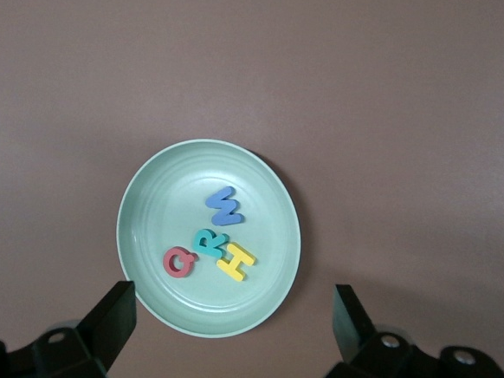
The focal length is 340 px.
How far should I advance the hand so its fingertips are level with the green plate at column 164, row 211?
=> Approximately 20.7 cm.
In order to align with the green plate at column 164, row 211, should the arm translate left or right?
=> It's left for the green plate at column 164, row 211.
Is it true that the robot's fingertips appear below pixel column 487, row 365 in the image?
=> No.
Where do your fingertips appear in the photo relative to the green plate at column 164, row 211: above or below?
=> In the photo, the fingertips are below the green plate at column 164, row 211.
